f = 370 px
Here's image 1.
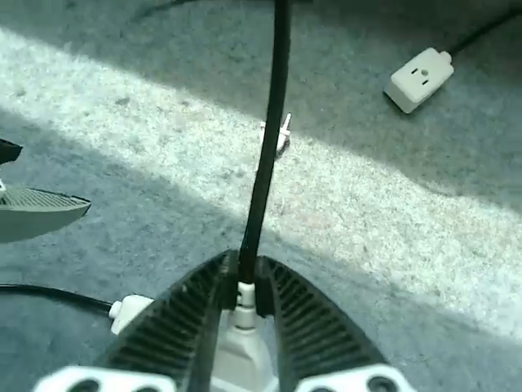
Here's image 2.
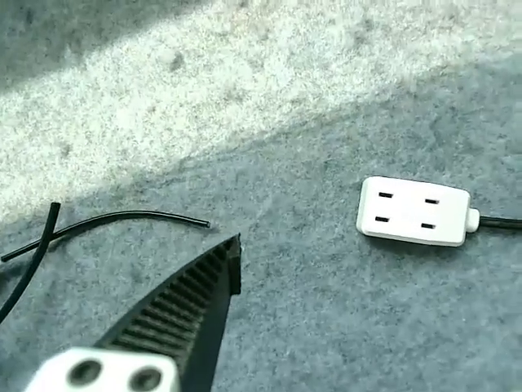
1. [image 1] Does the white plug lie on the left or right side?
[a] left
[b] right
b
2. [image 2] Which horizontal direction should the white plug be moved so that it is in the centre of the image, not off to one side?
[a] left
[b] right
a
